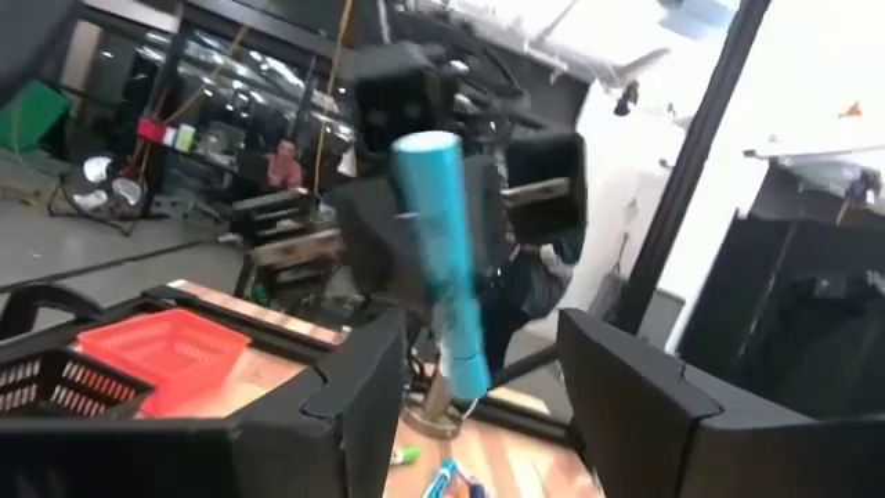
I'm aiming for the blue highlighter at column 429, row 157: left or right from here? left
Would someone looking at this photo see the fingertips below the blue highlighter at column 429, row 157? yes
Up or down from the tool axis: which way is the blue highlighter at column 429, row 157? up
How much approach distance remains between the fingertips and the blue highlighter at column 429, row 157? 0.05 metres
